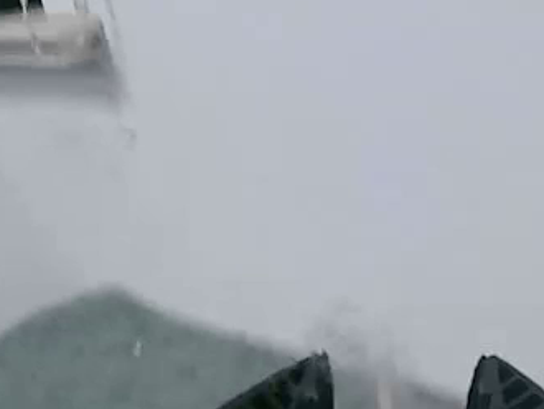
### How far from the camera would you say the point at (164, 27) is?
58.2 cm

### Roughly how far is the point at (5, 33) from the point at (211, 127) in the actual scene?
18.1 cm

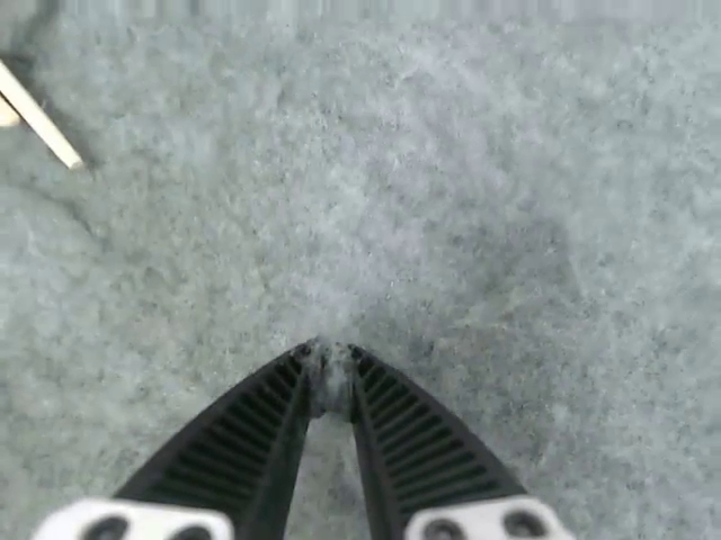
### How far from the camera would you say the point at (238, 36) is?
17.6 cm

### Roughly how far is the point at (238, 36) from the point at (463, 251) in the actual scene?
10.8 cm

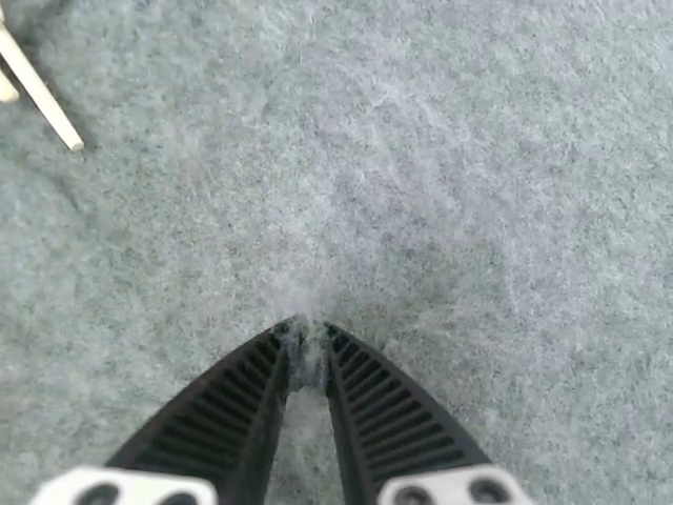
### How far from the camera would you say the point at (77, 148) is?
15.1 cm

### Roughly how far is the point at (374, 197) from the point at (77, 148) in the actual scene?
10.4 cm

